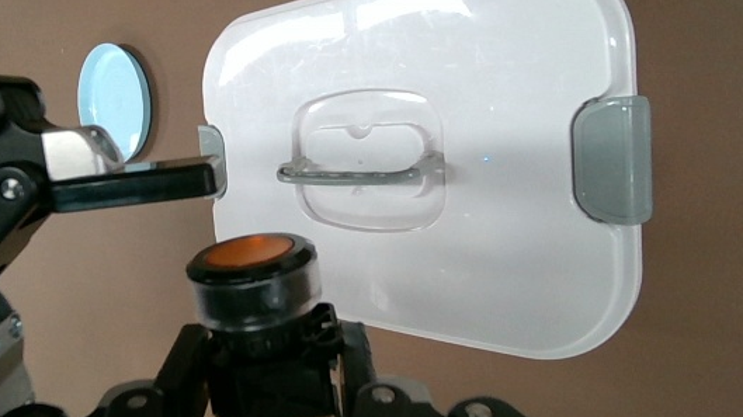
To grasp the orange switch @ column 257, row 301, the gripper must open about 3.1 cm.
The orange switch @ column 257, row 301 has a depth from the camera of 13.1 cm.
